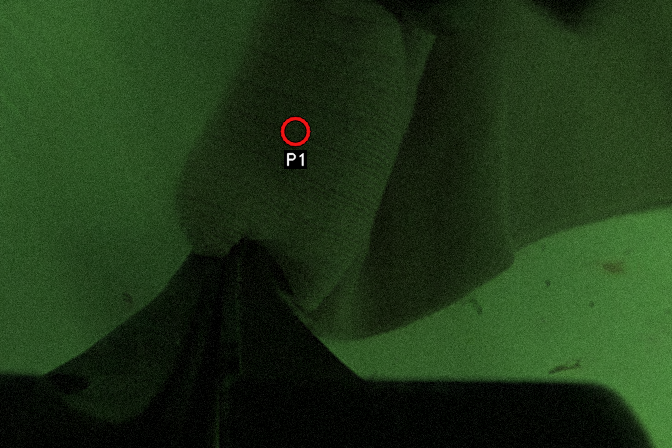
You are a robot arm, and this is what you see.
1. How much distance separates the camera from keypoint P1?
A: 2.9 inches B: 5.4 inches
B
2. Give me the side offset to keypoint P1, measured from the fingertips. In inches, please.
right: 0.5 inches
